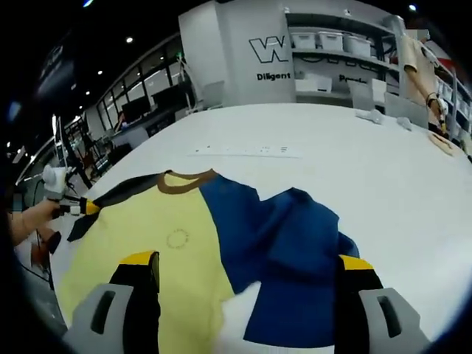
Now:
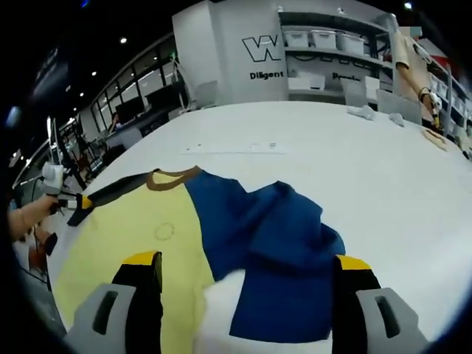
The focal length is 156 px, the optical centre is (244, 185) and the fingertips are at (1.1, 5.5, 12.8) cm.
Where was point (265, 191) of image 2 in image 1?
[280, 198]
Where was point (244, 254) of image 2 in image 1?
[262, 264]
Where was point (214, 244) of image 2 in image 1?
[231, 253]
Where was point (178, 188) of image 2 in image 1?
[192, 192]
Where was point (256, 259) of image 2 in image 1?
[274, 267]
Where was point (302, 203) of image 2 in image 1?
[319, 211]
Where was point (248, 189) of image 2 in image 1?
[262, 196]
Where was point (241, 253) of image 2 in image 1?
[259, 263]
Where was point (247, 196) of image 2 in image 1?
[263, 203]
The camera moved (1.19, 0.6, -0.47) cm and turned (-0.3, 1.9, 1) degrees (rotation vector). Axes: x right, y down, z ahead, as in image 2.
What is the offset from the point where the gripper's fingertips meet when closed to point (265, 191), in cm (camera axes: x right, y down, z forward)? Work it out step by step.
Match in image 1: (280, 198)
Lens distortion: small
Without the rotation = (280, 198) rotated by (0.3, -1.9, -1) degrees = (275, 197)
Parallax in x = 275 − 265 = 10 px
Pixels from centre = 275 − 244 = 31 px
Depth = (focal length × move right − pixels from centre × move ahead) / parallax = (156 × 1.19 − 31 × (-0.47)) / 10 = (185.64 − (-14.57)) / 10 = 200.21 / 10 = 20.0 cm
Right of the camera = (x − centre x) × depth / focal length = (265 − 244) × 20.0 / 156 = 2.7 cm
Down from the camera = (y − centre y) × depth / focal length = (191 − 185) × 20.0 / 156 = 0.8 cm
From the fingertips = (right, down, depth) − fingertips = (2.7, 0.8, 20.0) − (1.1, 5.5, 12.8) = (1.6, -4.7, 7.2) cm
Would closing now pinch that exact spot? no
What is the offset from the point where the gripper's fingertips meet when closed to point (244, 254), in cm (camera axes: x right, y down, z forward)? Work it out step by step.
Match in image 1: (262, 264)
Lens distortion: too large to triangulate
Depth by eye ≈ 14.9 cm
Right of the camera ≈ 0.0 cm
Down from the camera ≈ 7.2 cm
From the fingertips = (right, down, depth) − fingertips = (0.0, 7.2, 14.9) − (1.1, 5.5, 12.8) = (-1.1, 1.7, 2.1) cm
Would closing now pinch that exact spot? no
